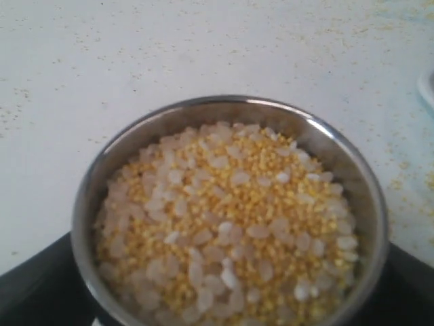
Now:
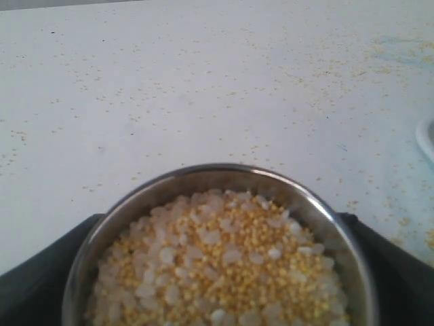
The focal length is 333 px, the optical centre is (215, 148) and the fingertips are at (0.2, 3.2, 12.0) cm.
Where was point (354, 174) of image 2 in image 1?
[356, 124]
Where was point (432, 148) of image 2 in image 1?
[432, 97]
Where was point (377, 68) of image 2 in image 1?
[379, 25]
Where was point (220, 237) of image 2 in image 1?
[228, 162]
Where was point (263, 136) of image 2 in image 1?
[265, 90]
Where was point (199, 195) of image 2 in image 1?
[208, 126]
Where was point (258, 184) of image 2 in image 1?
[267, 118]
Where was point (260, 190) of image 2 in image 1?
[269, 123]
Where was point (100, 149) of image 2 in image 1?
[103, 104]
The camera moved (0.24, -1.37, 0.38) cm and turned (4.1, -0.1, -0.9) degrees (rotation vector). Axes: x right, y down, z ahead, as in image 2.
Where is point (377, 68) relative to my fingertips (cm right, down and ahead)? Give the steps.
Same point in image 1: (379, 25)
Lens distortion: small
Corrected for the turn = (379, 25) rotated by (-4.1, 0.1, 0.9) degrees = (378, 54)
Parallax in y = 54 − 68 = -14 px
Pixels from centre = 54 − 148 = -94 px
Depth = (focal length × move down − pixels from centre × move ahead) ÷ parallax = (333 × (-1.37) − (-94) × 0.38) ÷ (-14) = (-456.21 − (-35.72)) ÷ (-14) = -420.49 ÷ (-14) = 30.0 cm
Right of the camera ≈ 14.4 cm
Down from the camera ≈ -7.1 cm
Offset = (right, down, depth) − fingertips = (14.4, -7.1, 30.0) − (0.2, 3.2, 12.0) = (14.2, -10.3, 18.0) cm
Would the fingertips close on that exact spot? no
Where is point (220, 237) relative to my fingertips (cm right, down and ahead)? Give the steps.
Same point in image 1: (228, 162)
Lens distortion: small
Corrected for the turn = (228, 162) rotated by (-4.1, 0.1, 0.9) degrees = (228, 186)
Parallax in y = 186 − 237 = -51 px
Pixels from centre = 186 − 148 = 38 px
Depth = (focal length × move down − pixels from centre × move ahead) ÷ parallax = (333 × (-1.37) − 38 × 0.38) ÷ (-51) = (-456.21 − 14.44) ÷ (-51) = -470.65 ÷ (-51) = 9.2 cm
Right of the camera = (x − centre x) × depth ÷ focal length = (220 − 215) × 9.2 ÷ 333 = 0.1 cm
Down from the camera = (y − centre y) × depth ÷ focal length = (237 − 148) × 9.2 ÷ 333 = 2.5 cm
Offset = (right, down, depth) − fingertips = (0.1, 2.5, 9.2) − (0.2, 3.2, 12.0) = (-0.1, -0.7, -2.8) cm
Would the fingertips close on that exact spot? maybe
